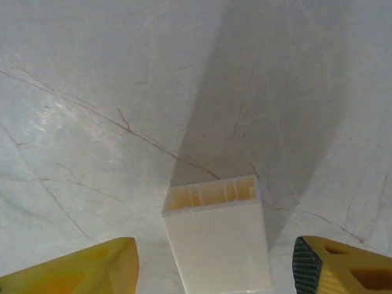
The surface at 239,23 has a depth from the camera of 8.5 centimetres.
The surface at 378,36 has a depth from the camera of 8.4 centimetres.
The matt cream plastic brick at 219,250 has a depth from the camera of 10.1 centimetres.
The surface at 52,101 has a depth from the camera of 10.0 centimetres.
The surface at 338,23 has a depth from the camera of 8.3 centimetres.
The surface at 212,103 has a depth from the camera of 9.6 centimetres.
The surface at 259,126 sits 9.8 centimetres from the camera.
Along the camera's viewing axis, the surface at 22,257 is 13.0 centimetres out.
